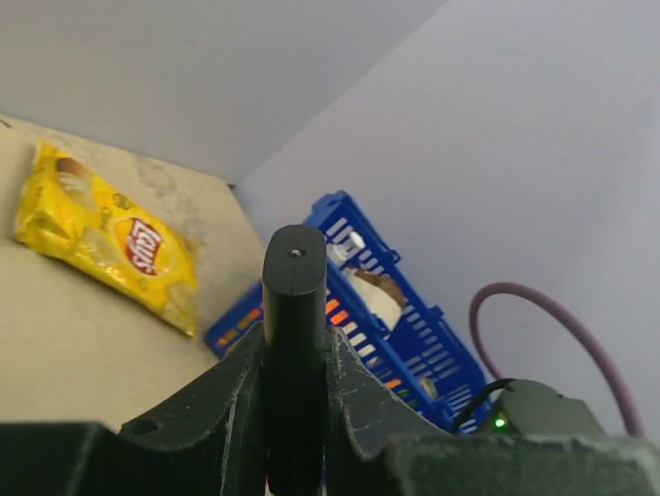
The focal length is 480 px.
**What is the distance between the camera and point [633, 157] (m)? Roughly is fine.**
0.71 m.

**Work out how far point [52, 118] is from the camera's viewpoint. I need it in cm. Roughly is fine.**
59 cm.

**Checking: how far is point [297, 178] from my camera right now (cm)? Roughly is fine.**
94 cm.

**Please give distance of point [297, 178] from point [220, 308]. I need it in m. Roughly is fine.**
0.37 m.

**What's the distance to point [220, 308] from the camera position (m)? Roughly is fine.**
0.66 m.

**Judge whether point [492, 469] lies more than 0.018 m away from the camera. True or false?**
True.

